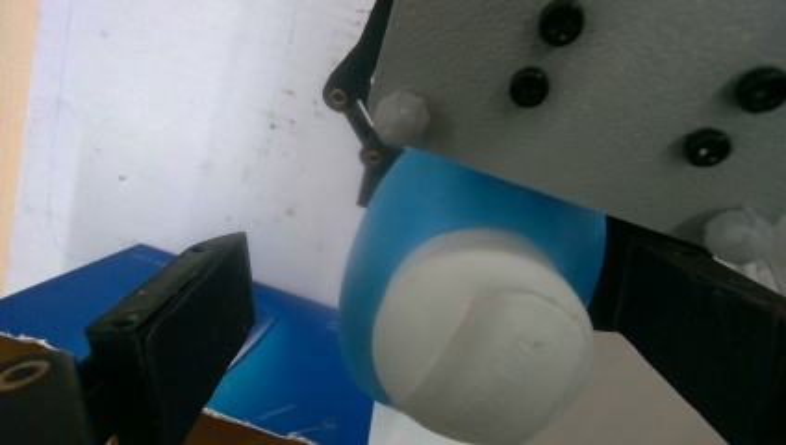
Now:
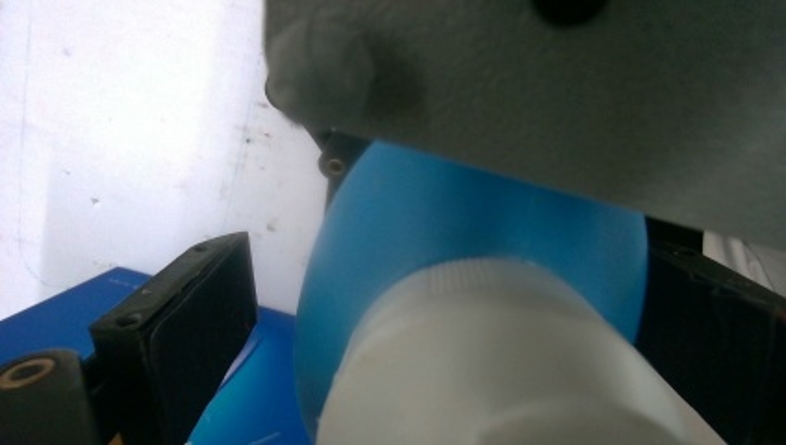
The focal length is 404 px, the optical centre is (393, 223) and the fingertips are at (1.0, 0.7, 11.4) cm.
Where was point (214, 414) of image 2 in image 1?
[233, 383]
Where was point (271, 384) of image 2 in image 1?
[286, 361]
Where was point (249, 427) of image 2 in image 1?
[267, 398]
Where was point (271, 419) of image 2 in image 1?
[288, 392]
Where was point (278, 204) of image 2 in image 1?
[299, 190]
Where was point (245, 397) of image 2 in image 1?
[262, 371]
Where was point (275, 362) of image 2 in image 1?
[290, 341]
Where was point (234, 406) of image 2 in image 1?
[251, 379]
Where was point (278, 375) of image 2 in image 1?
[293, 353]
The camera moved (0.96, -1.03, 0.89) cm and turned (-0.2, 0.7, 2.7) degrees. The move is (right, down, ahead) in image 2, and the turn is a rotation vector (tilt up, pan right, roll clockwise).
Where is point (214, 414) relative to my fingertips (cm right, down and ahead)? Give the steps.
Match in image 1: (233, 383)
Lens distortion: small
Corrected for the turn = (233, 383) rotated by (0.2, -0.7, -2.7) degrees = (235, 390)
Parallax in y = 390 - 414 = -24 px
Pixels from centre = 390 - 223 = 167 px
Depth = (focal length * move down - pixels from centre * move ahead) / parallax = (404 * (-1.03) - 167 * 0.89) / (-24) = (-416.12 - 148.63) / (-24) = -564.75 / (-24) = 23.5 cm
Right of the camera ~ -10.6 cm
Down from the camera ~ 11.3 cm
Offset = (right, down, depth) - fingertips = (-10.6, 11.3, 23.5) - (1.0, 0.7, 11.4) = (-11.6, 10.6, 12.1) cm
Would the fingertips close on that exact spot? no
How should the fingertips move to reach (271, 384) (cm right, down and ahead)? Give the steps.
Match in image 1: (286, 361)
Lens distortion: small
Corrected for the turn = (286, 361) rotated by (0.2, -0.7, -2.7) degrees = (287, 365)
Parallax in y = 365 - 384 = -19 px
Pixels from centre = 365 - 223 = 142 px
Depth = (focal length * move down - pixels from centre * move ahead) / parallax = (404 * (-1.03) - 142 * 0.89) / (-19) = (-416.12 - 126.38) / (-19) = -542.5 / (-19) = 28.6 cm
Right of the camera ~ -8.7 cm
Down from the camera ~ 11.5 cm
Offset = (right, down, depth) - fingertips = (-8.7, 11.5, 28.6) - (1.0, 0.7, 11.4) = (-9.7, 10.8, 17.2) cm
Would the fingertips close on that exact spot? no
